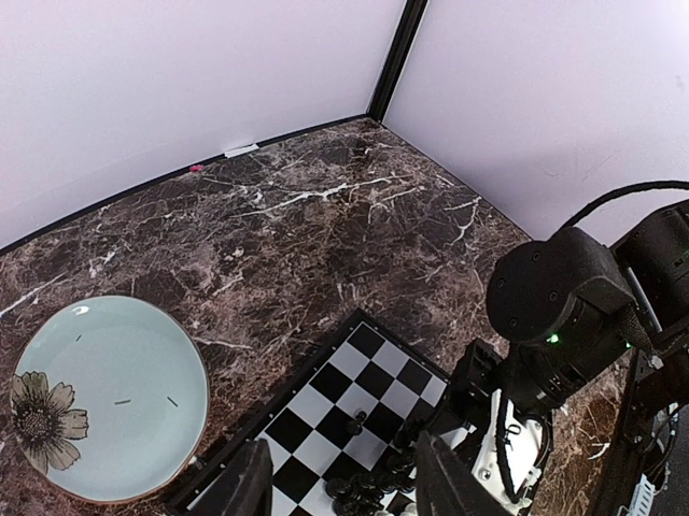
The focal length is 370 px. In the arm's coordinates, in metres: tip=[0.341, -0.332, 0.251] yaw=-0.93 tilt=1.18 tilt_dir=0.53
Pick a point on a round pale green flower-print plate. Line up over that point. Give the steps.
Round pale green flower-print plate: pixel (109, 400)
Going straight down, the gripper lands at: (270, 509)
Gap right in the image ≈ -0.155 m
Gap up in the image ≈ 0.071 m
Image right, in the arm's axes = (cos(yaw), sin(yaw)) = (cos(-0.93), sin(-0.93)) = (0.598, -0.802)
Image up, in the arm's axes = (-sin(yaw), cos(yaw)) = (0.802, 0.598)
Move = gap right * image right + gap up * image up = -0.155 * (0.598, -0.802) + 0.071 * (0.802, 0.598) = (-0.036, 0.167) m
Target = tip + move = (0.341, -0.332) + (-0.036, 0.167) = (0.305, -0.165) m
Distance to move = sqrt((-0.036)^2 + 0.167^2) = 0.171 m
Lined up to begin with (within 0.02 m)? 0.171 >= 0.02, so no
